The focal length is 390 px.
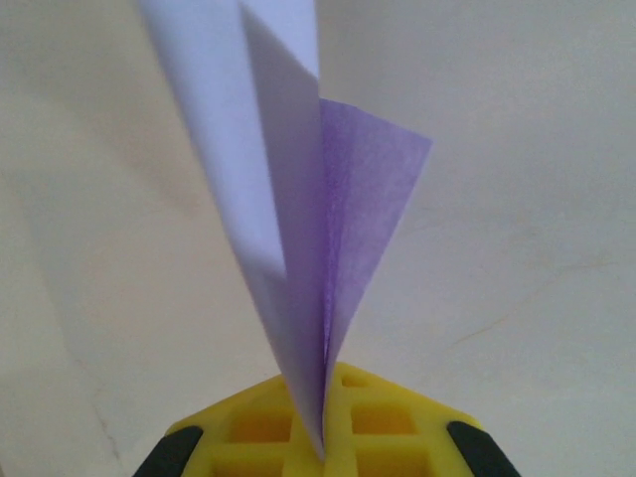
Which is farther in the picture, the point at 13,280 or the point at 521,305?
the point at 13,280

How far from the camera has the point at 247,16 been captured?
16.0 centimetres

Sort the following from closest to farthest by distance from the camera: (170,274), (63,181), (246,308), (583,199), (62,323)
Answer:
(583,199) → (246,308) → (170,274) → (63,181) → (62,323)

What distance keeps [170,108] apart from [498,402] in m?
0.20

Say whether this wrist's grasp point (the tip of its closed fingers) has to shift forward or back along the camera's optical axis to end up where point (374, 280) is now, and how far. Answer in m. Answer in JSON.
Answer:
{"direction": "forward", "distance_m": 0.073}

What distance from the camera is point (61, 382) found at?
30.5cm

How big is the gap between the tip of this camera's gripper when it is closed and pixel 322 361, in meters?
0.009

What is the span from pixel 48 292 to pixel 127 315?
0.293 feet

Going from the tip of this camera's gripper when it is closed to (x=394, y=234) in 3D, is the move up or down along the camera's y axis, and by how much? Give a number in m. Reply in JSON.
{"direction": "up", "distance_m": 0.036}

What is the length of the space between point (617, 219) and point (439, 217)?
2.18 inches

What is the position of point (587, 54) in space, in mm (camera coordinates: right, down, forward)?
(83, -57, 119)

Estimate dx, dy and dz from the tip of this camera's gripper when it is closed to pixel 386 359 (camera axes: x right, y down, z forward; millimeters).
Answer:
(28, 18, 77)

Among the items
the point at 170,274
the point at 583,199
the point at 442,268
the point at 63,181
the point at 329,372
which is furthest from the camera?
the point at 63,181

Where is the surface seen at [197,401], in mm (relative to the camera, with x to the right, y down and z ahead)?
(-73, 98, 233)

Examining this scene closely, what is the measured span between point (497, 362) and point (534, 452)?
0.04 meters

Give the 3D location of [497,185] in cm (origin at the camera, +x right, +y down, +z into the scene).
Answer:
(6.3, -1.9, 13.7)

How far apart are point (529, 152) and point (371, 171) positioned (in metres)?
0.06

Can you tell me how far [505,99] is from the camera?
0.13m

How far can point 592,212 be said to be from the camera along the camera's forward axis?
0.13m

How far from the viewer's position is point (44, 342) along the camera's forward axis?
305 mm

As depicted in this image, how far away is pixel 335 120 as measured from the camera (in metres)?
0.16

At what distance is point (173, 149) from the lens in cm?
20.4

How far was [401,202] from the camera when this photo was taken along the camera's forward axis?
0.506ft

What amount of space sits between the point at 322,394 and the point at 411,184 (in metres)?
0.10

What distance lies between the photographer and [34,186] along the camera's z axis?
0.27 meters

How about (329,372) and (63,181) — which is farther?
(63,181)

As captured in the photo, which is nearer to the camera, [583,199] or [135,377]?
[583,199]
